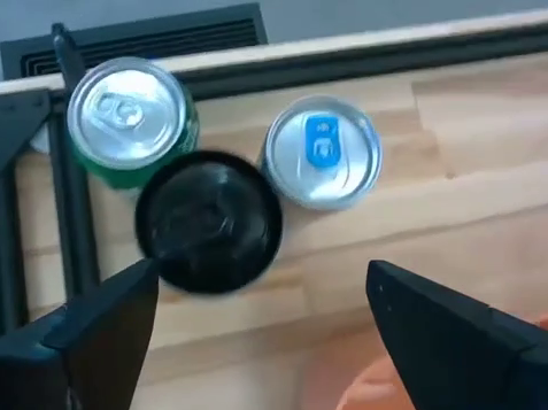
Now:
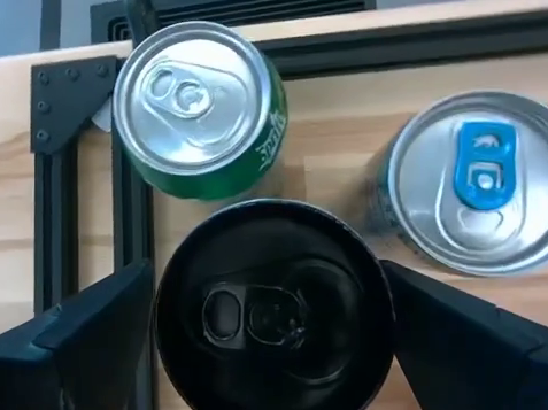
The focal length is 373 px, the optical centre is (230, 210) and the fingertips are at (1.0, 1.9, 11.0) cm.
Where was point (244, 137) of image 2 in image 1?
[169, 138]
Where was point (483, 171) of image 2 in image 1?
[322, 144]
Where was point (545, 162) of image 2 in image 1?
[355, 136]
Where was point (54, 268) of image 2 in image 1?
[5, 279]
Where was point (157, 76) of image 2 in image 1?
[101, 98]
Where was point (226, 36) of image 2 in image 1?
[150, 67]
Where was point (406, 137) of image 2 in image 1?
[275, 127]
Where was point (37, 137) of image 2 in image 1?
out of view
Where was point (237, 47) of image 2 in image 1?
[158, 76]
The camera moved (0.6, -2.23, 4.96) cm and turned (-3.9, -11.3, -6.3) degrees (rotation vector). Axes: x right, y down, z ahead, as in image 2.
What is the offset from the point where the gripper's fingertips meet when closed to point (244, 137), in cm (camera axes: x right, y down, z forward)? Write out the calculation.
Match in image 1: (169, 138)
Lens distortion: small
Corrected for the turn = (169, 138) rotated by (3.9, 11.3, 6.3) degrees = (252, 110)
Disparity in y = 110 − 137 = -27 px
Pixels from centre = 110 − 210 = -100 px
Depth = (focal length × move down − pixels from centre × move ahead) / disparity = (373 × (-2.23) − (-100) × 4.96) / (-27) = (-831.79 − (-496)) / (-27) = -335.79 / (-27) = 12.4 cm
Right of the camera = (x − centre x) × depth / focal length = (244 − 230) × 12.4 / 373 = 0.5 cm
Down from the camera = (y − centre y) × depth / focal length = (137 − 210) × 12.4 / 373 = -2.4 cm
From the fingertips = (right, down, depth) − fingertips = (0.5, -2.4, 12.4) − (1.0, 1.9, 11.0) = (-0.5, -4.3, 1.4) cm
Would the fingertips close on that exact spot? no
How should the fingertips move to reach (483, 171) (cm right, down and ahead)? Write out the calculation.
Match in image 1: (322, 144)
Lens distortion: small
Corrected for the turn = (322, 144) rotated by (3.9, 11.3, 6.3) degrees = (416, 127)
Disparity in x = 416 − 483 = -67 px
Pixels from centre = 416 − 230 = 186 px
Depth = (focal length × move right − pixels from centre × move ahead) / disparity = (373 × 0.6 − 186 × 4.96) / (-67) = (223.8 − 922.56) / (-67) = -698.76 / (-67) = 10.4 cm
Right of the camera = (x − centre x) × depth / focal length = (483 − 230) × 10.4 / 373 = 7.1 cm
Down from the camera = (y − centre y) × depth / focal length = (171 − 210) × 10.4 / 373 = -1.1 cm
From the fingertips = (right, down, depth) − fingertips = (7.1, -1.1, 10.4) − (1.0, 1.9, 11.0) = (6.1, -3.0, -0.6) cm
Would the fingertips close on that exact spot? no
